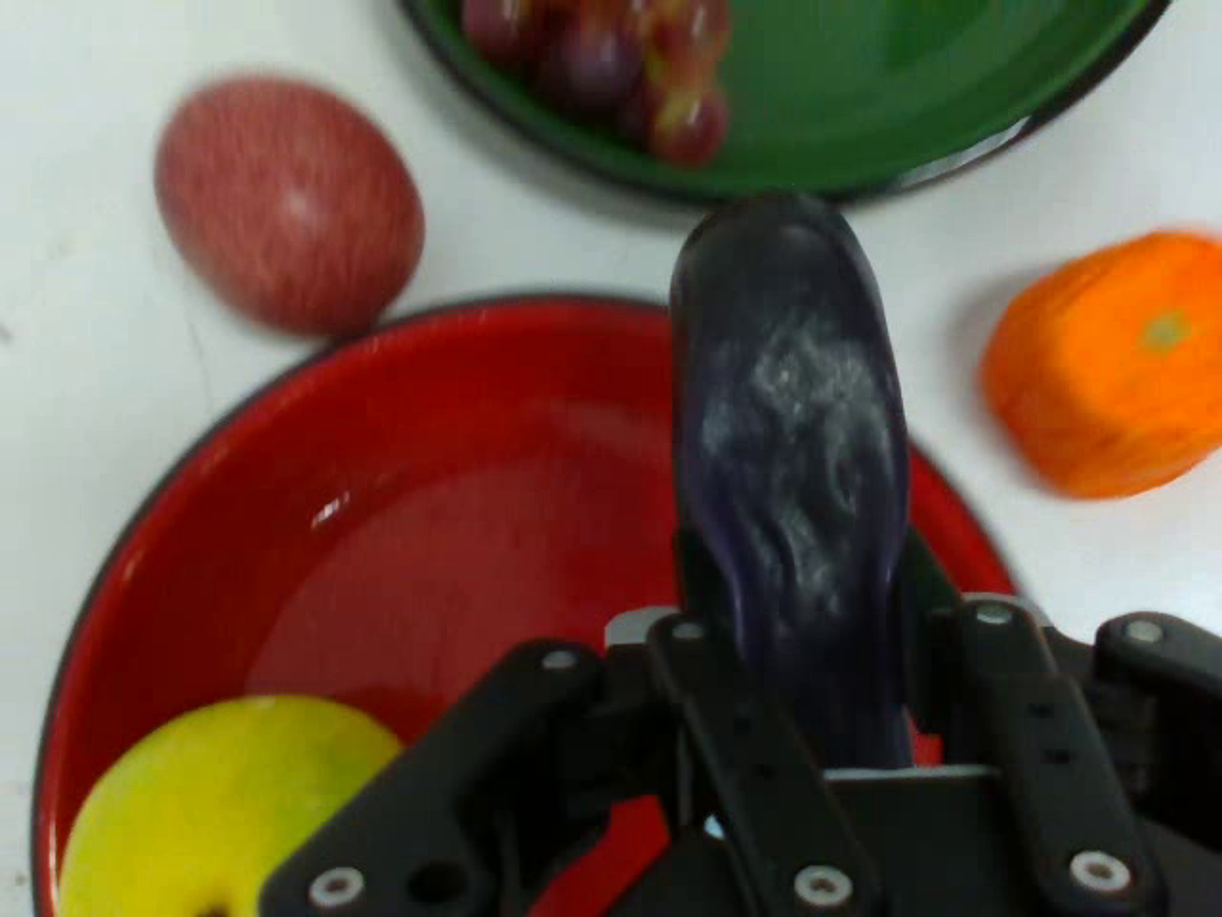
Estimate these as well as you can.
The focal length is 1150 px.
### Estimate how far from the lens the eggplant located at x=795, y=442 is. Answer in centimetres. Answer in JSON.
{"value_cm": 18}

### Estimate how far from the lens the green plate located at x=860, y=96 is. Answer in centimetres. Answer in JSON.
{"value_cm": 31}

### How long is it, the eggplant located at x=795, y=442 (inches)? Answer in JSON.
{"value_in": 3}

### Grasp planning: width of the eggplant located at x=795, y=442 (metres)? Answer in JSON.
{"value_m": 0.04}

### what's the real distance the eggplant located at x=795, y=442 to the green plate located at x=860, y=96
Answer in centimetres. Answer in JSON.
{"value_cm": 16}

